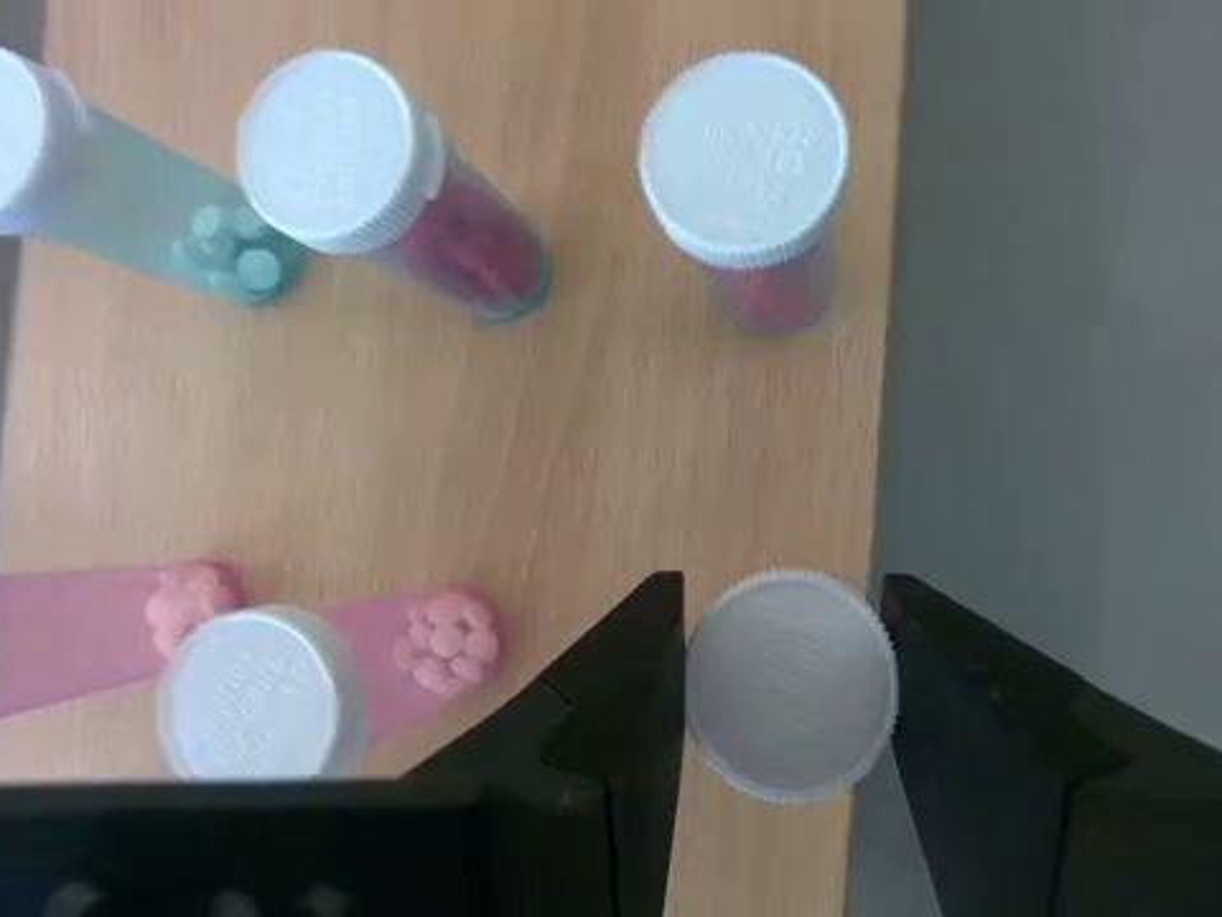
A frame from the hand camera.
Measure the width of the white cap at 744,136 from the image.
1.0 in

